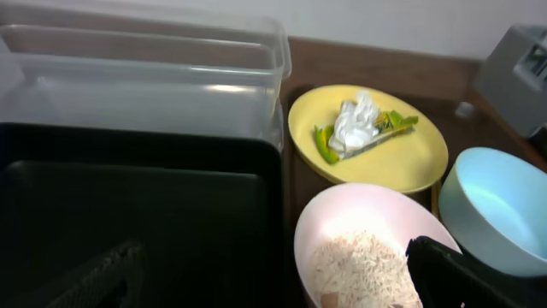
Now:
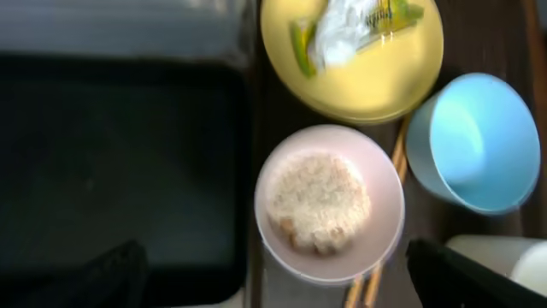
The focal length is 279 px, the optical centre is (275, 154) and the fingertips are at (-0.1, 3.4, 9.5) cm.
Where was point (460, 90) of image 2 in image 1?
[470, 161]
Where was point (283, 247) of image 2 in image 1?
out of view
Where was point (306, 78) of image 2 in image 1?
[329, 165]
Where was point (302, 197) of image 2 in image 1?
[345, 265]
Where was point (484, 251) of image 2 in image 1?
out of view
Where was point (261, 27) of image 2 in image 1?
[289, 125]
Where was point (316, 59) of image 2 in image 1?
[337, 146]
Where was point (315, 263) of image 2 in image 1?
out of view
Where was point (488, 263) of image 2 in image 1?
out of view
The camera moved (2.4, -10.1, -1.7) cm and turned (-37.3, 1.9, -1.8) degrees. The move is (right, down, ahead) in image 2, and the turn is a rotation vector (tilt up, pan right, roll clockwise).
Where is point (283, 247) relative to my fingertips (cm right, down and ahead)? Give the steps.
Match in image 1: out of view, so can't triangulate
Estimated depth ≈ 24.1 cm
Right of the camera = (x − centre x) × depth / focal length = (283 − 275) × 24.1 / 279 = 0.7 cm
Down from the camera = (y − centre y) × depth / focal length = (247 − 154) × 24.1 / 279 = 8.0 cm
From the fingertips = (right, down, depth) − fingertips = (0.7, 8.0, 24.1) − (-0.1, 3.4, 9.5) = (0.8, 4.6, 14.6) cm
Between the fingers? no
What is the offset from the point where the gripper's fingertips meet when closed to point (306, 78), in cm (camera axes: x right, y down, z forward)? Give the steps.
Match in image 1: (329, 165)
Lens distortion: small
Without the rotation = (329, 165) rotated by (37.3, -1.9, 1.8) degrees = (333, -39)
Shift in y = -39 − 78 = -117 px
Pixels from centre = -39 − 154 = -193 px
Depth = (focal length × move down − pixels from centre × move ahead) / shift = (279 × (-10.1) − (-193) × (-1.7)) / (-117) = (-2817.9 − 328.1) / (-117) = -3146 / (-117) = 26.9 cm
Right of the camera = (x − centre x) × depth / focal length = (306 − 275) × 26.9 / 279 = 3.0 cm
Down from the camera = (y − centre y) × depth / focal length = (78 − 154) × 26.9 / 279 = -7.3 cm
From the fingertips = (right, down, depth) − fingertips = (3.0, -7.3, 26.9) − (-0.1, 3.4, 9.5) = (3.1, -10.7, 17.4) cm
Between the fingers? no
